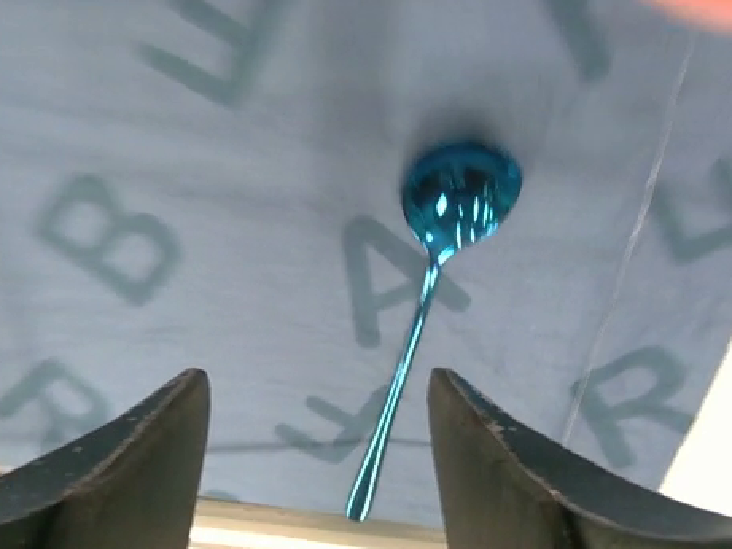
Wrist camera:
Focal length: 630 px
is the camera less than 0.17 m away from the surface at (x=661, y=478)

No.

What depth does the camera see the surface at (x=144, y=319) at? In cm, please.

26.7 cm.

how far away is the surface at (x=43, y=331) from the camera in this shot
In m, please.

0.274 m.

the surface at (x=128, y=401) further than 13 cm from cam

Yes.

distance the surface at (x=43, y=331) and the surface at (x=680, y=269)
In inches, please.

10.5 in.

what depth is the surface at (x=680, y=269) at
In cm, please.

23.9 cm.

